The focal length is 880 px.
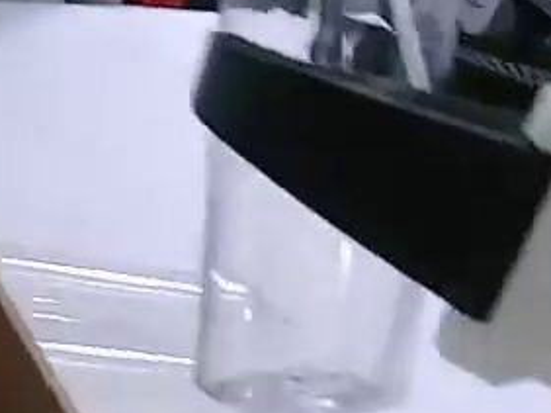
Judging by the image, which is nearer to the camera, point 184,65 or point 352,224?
point 352,224

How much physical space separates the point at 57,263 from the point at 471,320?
0.893 ft

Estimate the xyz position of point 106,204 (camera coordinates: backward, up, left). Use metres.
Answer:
(-0.417, 0.000, 0.078)

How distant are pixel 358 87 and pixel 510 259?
0.033 metres

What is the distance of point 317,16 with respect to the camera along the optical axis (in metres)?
0.144

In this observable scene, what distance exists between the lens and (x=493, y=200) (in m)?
0.121

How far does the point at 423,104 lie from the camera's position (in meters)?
0.126

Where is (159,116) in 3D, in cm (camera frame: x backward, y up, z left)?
(-50.6, 4.9, 6.4)

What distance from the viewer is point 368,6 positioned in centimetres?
14.4

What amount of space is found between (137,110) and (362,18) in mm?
371

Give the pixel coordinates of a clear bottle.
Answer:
[104,310]

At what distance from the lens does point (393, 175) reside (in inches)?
5.00

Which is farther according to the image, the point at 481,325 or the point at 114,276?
the point at 114,276

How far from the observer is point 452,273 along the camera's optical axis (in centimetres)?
12.6

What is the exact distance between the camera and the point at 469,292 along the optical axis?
126 mm

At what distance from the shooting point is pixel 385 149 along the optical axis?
12.7 cm

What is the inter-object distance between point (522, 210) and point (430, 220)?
0.044 feet
